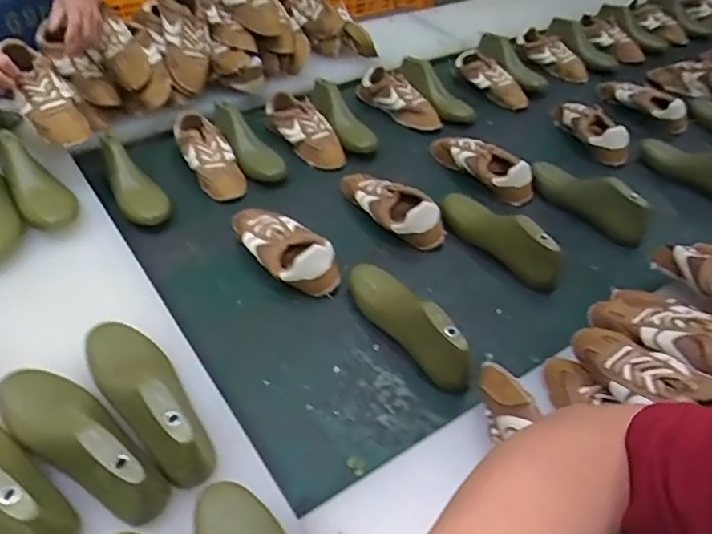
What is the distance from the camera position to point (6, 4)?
109.8 centimetres

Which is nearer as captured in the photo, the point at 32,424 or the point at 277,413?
the point at 32,424

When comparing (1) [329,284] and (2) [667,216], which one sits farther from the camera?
(2) [667,216]

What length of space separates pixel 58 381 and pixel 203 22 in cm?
85.8

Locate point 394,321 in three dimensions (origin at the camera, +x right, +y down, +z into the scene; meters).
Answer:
(0.052, 0.073, 0.777)

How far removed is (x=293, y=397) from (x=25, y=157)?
1.925 feet

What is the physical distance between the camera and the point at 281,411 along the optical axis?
2.356 ft

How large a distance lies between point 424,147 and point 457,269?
14.94 inches

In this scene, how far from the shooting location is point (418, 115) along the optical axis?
129.8 centimetres

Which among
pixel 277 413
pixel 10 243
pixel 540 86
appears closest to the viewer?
pixel 277 413

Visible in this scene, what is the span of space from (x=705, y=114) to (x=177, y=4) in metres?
1.304

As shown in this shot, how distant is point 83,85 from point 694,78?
164.3 centimetres

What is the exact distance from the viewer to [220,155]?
107.7 centimetres

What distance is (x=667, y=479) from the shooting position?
25.0 centimetres

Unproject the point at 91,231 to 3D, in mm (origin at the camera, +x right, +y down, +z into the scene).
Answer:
(-408, -55, 886)

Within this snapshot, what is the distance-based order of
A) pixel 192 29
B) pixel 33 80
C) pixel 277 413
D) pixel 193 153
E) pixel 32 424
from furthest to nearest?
pixel 192 29 → pixel 193 153 → pixel 33 80 → pixel 277 413 → pixel 32 424

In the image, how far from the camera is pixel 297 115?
118.3cm

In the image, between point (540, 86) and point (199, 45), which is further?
point (540, 86)

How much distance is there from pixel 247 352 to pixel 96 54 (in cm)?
70.0

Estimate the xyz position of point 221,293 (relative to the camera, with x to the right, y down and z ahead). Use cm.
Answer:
(-20.1, 3.9, 85.6)

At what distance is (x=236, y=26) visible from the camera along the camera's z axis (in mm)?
1234

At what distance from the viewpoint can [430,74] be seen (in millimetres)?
1342

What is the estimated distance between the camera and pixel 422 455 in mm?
639
